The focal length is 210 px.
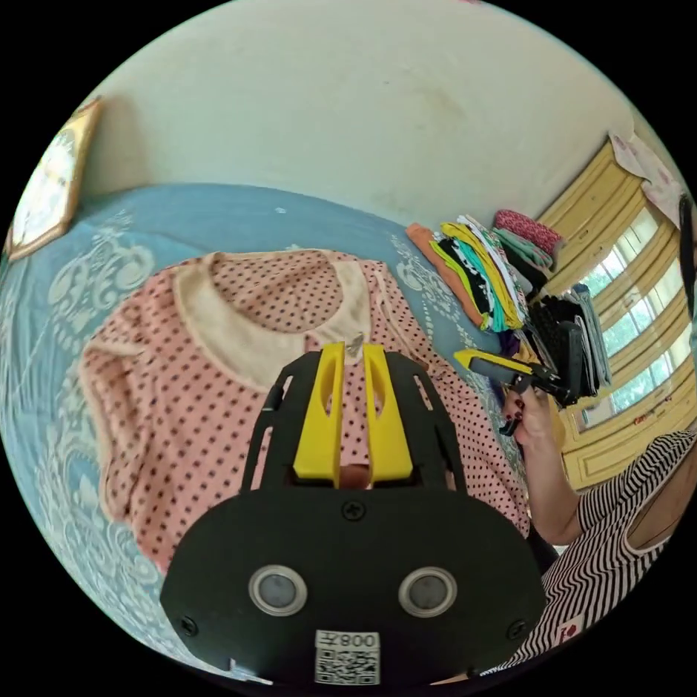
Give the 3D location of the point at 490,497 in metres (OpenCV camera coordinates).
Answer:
(0.253, 0.266, 0.261)

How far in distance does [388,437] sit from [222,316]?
23.6cm

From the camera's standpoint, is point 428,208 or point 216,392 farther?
point 428,208

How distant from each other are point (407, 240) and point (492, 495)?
2.465 ft

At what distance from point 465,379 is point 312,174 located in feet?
2.165

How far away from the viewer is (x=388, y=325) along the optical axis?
358 millimetres

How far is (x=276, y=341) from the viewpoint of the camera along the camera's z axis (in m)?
0.249

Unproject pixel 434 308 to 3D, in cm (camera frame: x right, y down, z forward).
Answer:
(21.5, -10.3, 49.5)

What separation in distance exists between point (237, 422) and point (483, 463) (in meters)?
0.393

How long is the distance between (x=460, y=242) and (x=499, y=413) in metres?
0.503

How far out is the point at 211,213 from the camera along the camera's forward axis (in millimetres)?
310

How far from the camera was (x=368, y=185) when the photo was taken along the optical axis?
559mm

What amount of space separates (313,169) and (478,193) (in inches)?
29.33

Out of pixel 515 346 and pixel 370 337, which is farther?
pixel 515 346

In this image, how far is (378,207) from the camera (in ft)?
2.129

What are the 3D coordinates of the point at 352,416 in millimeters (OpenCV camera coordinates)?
(5, 82, 245)

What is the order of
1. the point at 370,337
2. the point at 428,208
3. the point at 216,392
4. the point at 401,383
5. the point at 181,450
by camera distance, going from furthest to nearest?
the point at 428,208 > the point at 370,337 > the point at 216,392 > the point at 181,450 > the point at 401,383

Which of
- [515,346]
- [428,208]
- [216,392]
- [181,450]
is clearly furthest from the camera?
[428,208]

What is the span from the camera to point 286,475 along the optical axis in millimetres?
60

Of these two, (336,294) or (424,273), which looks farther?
(424,273)

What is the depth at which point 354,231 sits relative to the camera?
1.642 ft

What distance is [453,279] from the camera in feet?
1.918

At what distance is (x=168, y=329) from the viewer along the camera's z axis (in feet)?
0.595
